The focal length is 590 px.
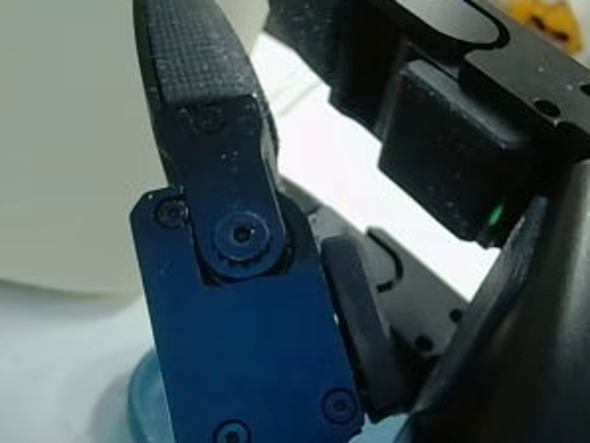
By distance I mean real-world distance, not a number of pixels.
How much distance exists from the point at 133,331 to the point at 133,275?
0.02 meters

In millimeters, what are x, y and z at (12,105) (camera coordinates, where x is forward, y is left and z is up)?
(190, 79, 32)

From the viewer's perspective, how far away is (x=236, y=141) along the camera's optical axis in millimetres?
82

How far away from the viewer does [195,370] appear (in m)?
0.07

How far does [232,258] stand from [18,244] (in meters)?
0.16

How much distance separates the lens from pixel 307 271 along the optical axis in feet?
0.25

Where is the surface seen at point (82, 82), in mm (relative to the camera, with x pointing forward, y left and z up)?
(190, 60, 39)

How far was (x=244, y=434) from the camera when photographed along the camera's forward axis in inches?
2.87

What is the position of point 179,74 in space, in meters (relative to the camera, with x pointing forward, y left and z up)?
(0.087, 0.015, 0.019)

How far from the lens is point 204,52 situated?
0.294 feet

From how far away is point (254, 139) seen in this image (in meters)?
0.08

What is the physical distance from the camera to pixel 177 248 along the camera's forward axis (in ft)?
0.26

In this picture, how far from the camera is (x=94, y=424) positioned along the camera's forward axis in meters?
0.19

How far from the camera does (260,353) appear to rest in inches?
2.95

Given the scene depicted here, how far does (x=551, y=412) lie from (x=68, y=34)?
0.17 meters
